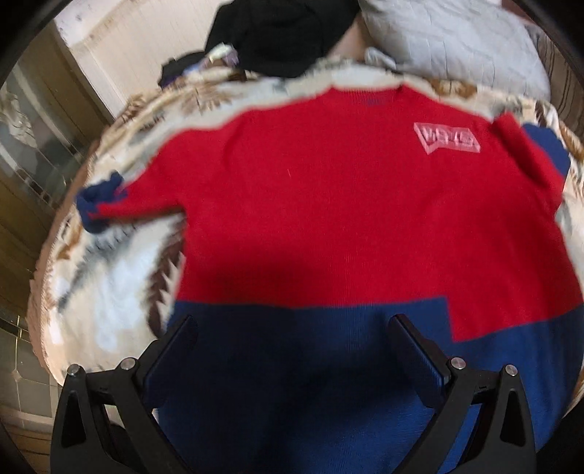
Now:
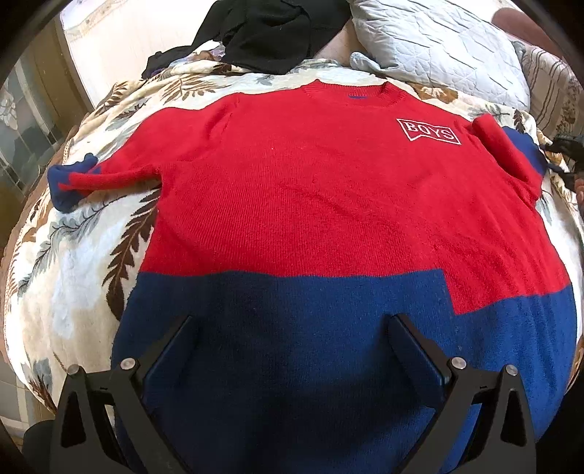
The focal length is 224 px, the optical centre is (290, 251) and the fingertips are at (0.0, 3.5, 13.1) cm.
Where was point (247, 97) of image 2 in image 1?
[263, 113]
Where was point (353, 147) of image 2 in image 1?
[367, 166]
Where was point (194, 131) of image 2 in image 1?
[213, 154]
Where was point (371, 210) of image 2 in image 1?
[379, 235]
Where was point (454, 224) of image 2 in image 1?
[464, 246]
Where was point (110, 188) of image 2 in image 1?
[138, 213]
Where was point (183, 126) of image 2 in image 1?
[202, 149]
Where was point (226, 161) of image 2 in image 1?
[245, 185]
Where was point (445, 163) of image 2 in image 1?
[461, 175]
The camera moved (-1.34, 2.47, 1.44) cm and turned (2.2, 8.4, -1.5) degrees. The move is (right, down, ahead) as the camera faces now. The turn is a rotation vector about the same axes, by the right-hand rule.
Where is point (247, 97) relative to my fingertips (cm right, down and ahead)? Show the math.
In image 1: (263, 113)
Lens distortion: too large to triangulate
Depth by eye ≈ 23.7 cm
Right of the camera ≈ -5.6 cm
Down from the camera ≈ -19.9 cm
From the fingertips = (right, down, depth) - fingertips = (-5.6, -19.9, 23.7) - (0.0, 3.5, 13.1) = (-5.6, -23.4, 10.6) cm
Would closing now pinch that exact spot? no
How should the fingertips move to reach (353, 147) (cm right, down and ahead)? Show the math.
In image 1: (367, 166)
Lens distortion: too large to triangulate
Depth by eye ≈ 18.4 cm
Right of the camera ≈ 5.7 cm
Down from the camera ≈ -9.5 cm
From the fingertips = (right, down, depth) - fingertips = (5.7, -9.5, 18.4) - (0.0, 3.5, 13.1) = (5.7, -13.0, 5.3) cm
Would closing now pinch that exact spot? no
